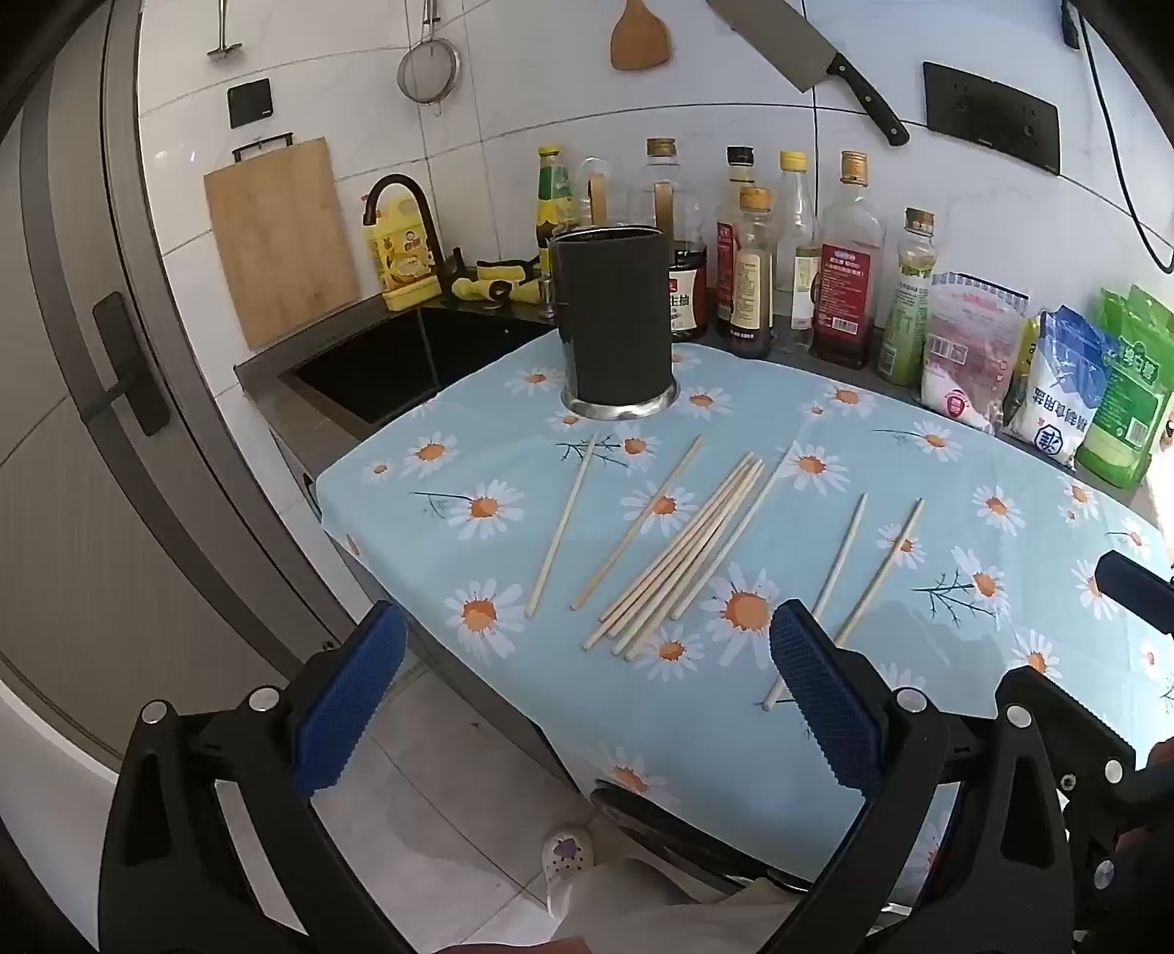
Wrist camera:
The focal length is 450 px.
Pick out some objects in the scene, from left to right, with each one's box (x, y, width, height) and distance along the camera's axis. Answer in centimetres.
- wooden cutting board: [204, 138, 155, 211], 62.9 cm
- yellow detergent bottle: [365, 183, 76, 128], 78.5 cm
- black cylindrical container: [550, 225, 127, 195], 34.8 cm
- wooden chopstick: [583, 459, 170, 190], 25.1 cm
- wooden chopstick: [613, 461, 152, 200], 24.3 cm
- glass sauce bottle: [630, 137, 78, 204], 42.6 cm
- glass sauce bottle: [715, 146, 39, 191], 40.2 cm
- glass sauce bottle: [729, 186, 48, 173], 45.7 cm
- glass sauce bottle: [774, 151, 46, 201], 41.8 cm
- glass sauce bottle: [812, 151, 74, 218], 37.4 cm

